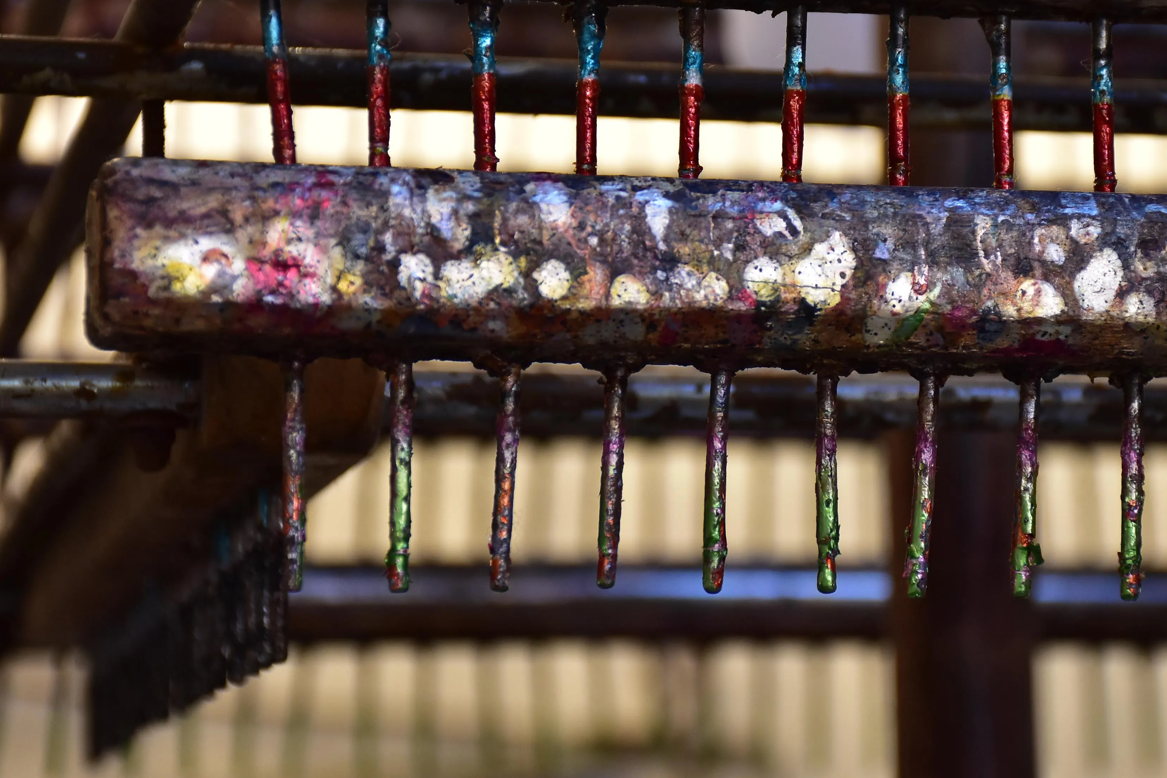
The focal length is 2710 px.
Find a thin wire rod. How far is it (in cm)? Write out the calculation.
Pixel: (505, 475)
Edge pixels: (498, 591), (509, 364)
Apparent span = √((509 - 498)² + (591 - 364)²) = 227 px
Real span ≈ 6.2 cm
Distance from the camera = focal length · real span / apparent span = 2710 · 6.2 / 227 = 74.0 cm
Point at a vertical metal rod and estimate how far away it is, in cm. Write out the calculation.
Pixel: (399, 476)
Edge pixels: (398, 591), (401, 361)
Apparent span = √((401 - 398)² + (591 - 361)²) = 230 px
Real span ≈ 6.2 cm
Distance from the camera = focal length · real span / apparent span = 2710 · 6.2 / 230 = 73.1 cm
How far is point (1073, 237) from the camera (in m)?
0.739
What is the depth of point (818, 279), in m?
0.725
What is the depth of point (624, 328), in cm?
71.9
